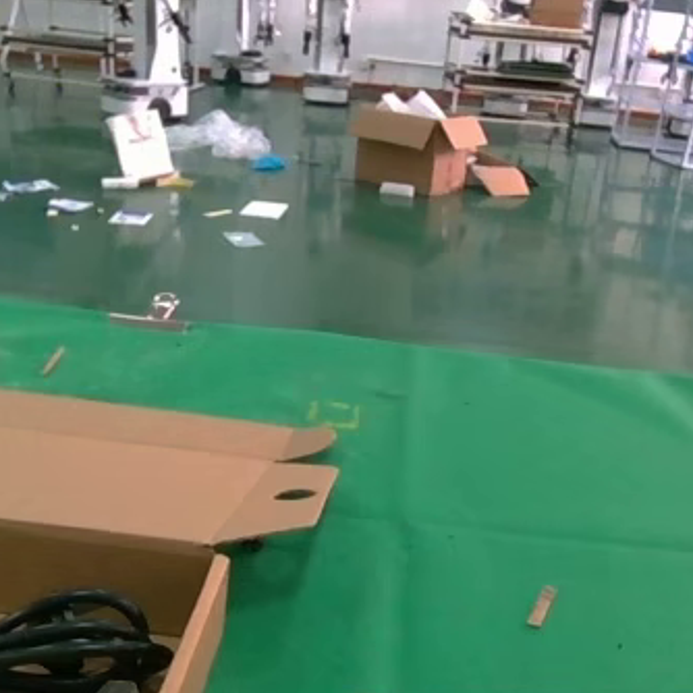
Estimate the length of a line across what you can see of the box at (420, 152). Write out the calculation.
Real size ~ 57.4 cm
Endpoints: (357, 146), (467, 158)
Size in pixels = sqrt((467 - 357)**2 + (158 - 146)**2) = 111 px
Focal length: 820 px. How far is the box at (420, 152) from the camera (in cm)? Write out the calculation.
Depth = focal length * real size / size in pixels = 820 * 57.4 / 111 = 424.0 cm
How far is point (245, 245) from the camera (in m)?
3.32
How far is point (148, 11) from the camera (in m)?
5.08
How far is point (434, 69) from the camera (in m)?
6.32
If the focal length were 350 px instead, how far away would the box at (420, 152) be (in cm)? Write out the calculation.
Depth = focal length * real size / size in pixels = 350 * 57.4 / 111 = 181.0 cm
